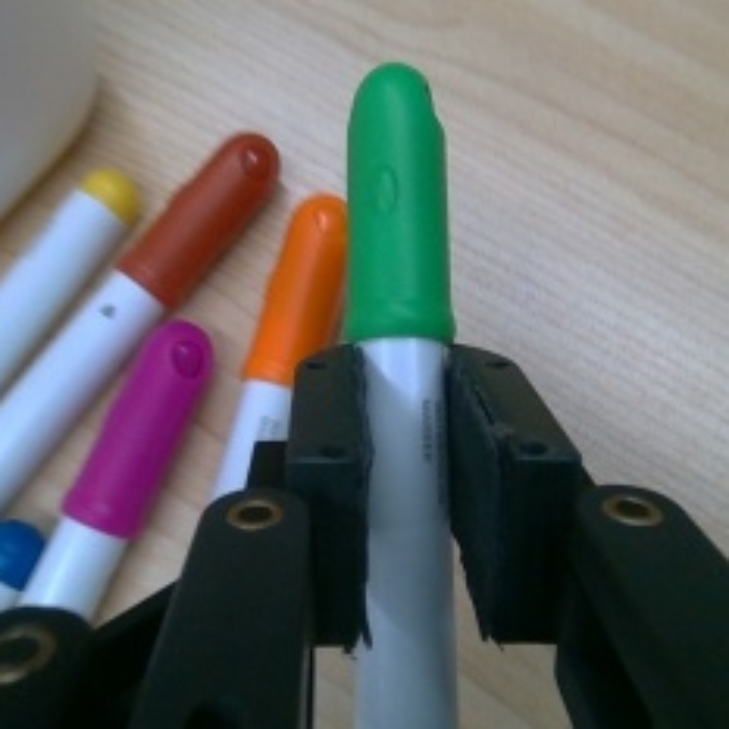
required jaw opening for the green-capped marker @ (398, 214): 1.5 cm
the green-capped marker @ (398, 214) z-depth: 10.1 cm
